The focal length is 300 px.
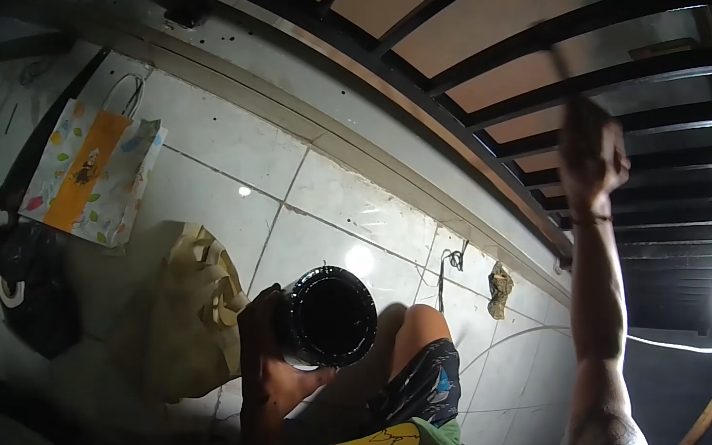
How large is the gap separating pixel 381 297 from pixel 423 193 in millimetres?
264

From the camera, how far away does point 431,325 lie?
1.974ft

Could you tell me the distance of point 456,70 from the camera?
38.9cm

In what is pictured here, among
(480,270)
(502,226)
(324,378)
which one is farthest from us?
(480,270)

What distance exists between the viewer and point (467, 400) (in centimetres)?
83.5

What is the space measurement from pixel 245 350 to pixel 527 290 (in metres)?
1.087

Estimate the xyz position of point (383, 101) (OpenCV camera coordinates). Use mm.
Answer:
(51, -242, 565)

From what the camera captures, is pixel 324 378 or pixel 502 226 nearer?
pixel 324 378

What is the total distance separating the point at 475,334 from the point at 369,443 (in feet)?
2.117

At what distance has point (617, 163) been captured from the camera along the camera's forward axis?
191 millimetres

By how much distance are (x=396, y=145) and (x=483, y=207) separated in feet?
0.908

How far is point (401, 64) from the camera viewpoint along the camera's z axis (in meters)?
0.421

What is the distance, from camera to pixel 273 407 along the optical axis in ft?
0.828

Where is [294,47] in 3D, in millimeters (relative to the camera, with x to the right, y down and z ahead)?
(-117, -326, 481)

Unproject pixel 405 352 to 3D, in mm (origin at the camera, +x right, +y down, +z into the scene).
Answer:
(101, 270, 577)

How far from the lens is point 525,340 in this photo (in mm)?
988

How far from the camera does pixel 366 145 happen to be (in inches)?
22.13

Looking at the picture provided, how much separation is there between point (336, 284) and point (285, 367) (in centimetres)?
9.9

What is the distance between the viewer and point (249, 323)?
27.6 cm

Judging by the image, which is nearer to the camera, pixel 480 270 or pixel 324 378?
pixel 324 378

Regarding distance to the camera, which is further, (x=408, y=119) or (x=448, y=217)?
(x=448, y=217)

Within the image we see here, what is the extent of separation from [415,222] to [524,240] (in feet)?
1.163

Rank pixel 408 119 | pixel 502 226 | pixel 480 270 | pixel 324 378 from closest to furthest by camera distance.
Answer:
1. pixel 324 378
2. pixel 408 119
3. pixel 502 226
4. pixel 480 270
